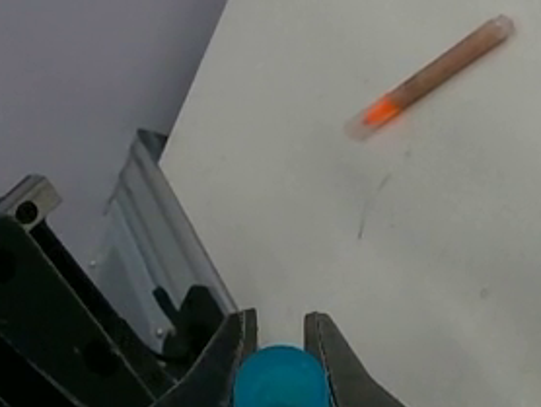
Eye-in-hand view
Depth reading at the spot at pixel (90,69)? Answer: Close to 64.8 cm.
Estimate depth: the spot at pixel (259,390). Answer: I'd say 9.2 cm.
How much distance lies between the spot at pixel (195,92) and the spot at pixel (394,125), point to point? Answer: Approximately 25.0 cm.
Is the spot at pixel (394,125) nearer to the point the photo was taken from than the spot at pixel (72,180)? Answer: yes
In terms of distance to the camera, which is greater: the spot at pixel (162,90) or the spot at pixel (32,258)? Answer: It's the spot at pixel (162,90).
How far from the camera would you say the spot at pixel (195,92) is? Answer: The camera is 63.5 cm from the spot at pixel (195,92).
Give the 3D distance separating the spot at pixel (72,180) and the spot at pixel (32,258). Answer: They're about 53.7 cm apart.
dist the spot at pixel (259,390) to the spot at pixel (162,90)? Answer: Looks like 61.5 cm.
